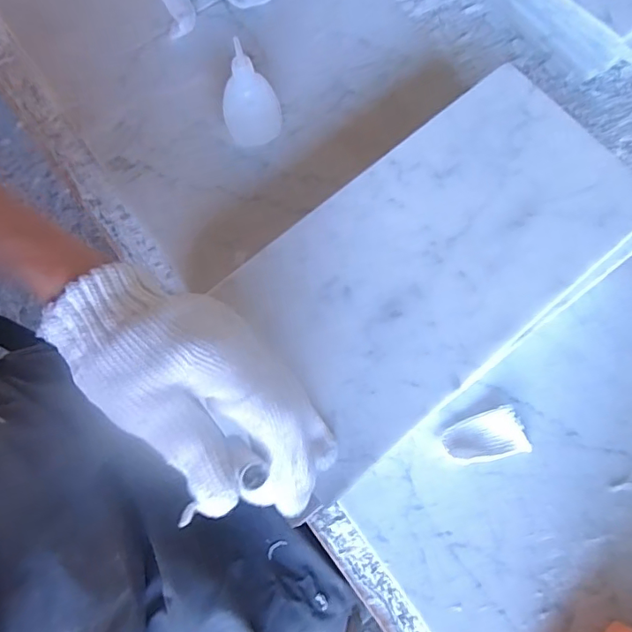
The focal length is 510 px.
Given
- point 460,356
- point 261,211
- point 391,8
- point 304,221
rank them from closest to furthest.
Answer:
point 460,356
point 304,221
point 261,211
point 391,8

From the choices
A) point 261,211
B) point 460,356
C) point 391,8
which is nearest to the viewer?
point 460,356

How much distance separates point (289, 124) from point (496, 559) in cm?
38.3

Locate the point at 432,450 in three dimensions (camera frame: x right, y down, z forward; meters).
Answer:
(0.084, 0.097, 0.359)

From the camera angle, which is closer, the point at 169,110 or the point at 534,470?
the point at 534,470

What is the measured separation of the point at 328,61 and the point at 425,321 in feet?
0.932

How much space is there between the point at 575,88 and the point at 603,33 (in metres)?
0.046

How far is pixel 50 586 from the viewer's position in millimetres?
304

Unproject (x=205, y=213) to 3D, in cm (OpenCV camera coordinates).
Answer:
(-9.1, -8.4, 43.6)

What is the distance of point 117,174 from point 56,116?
0.276 feet

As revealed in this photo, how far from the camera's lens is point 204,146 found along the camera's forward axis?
455 mm

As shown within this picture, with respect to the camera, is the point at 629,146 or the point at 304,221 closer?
the point at 304,221

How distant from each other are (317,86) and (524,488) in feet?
1.234

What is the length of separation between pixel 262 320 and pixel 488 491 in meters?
0.200

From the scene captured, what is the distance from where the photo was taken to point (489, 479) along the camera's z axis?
1.168 ft

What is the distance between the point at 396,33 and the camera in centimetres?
49.4

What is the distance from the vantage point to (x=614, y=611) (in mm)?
328

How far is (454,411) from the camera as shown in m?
0.367

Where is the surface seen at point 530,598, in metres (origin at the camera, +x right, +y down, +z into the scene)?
(0.146, 0.193, 0.332)

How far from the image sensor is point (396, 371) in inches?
12.40

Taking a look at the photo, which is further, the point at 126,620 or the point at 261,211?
the point at 261,211

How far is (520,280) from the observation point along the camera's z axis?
33.3 cm

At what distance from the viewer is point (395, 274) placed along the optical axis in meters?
0.337
